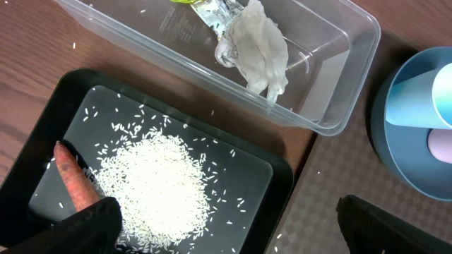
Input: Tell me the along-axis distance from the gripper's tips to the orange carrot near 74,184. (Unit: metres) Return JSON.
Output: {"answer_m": 0.119}
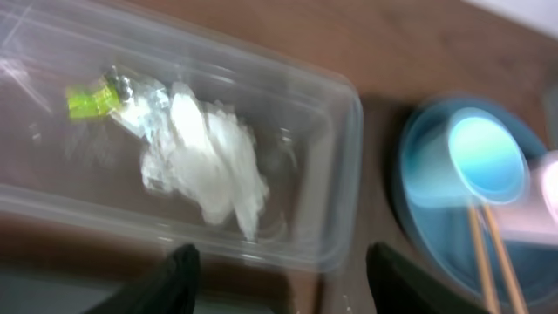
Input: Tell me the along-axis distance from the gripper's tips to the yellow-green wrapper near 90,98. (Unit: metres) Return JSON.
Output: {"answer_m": 0.148}
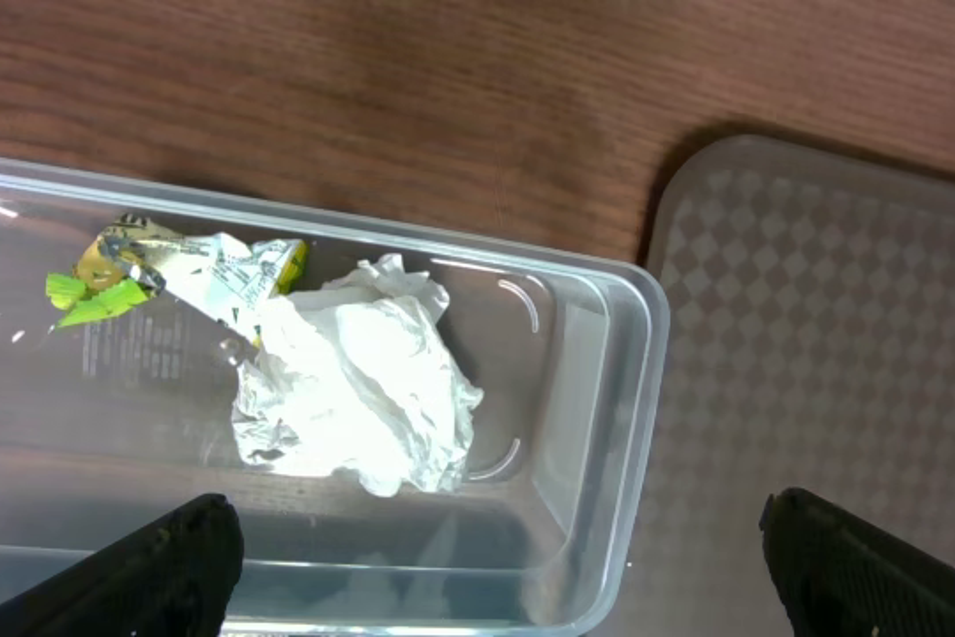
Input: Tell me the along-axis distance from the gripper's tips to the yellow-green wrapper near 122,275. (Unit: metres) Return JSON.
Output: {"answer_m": 0.122}
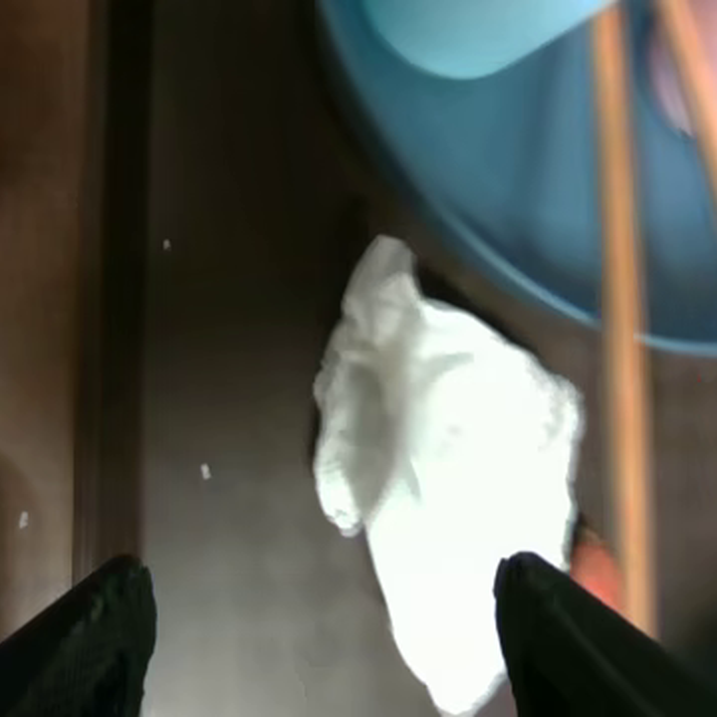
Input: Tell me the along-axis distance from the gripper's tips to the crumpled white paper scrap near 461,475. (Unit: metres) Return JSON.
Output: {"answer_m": 0.060}
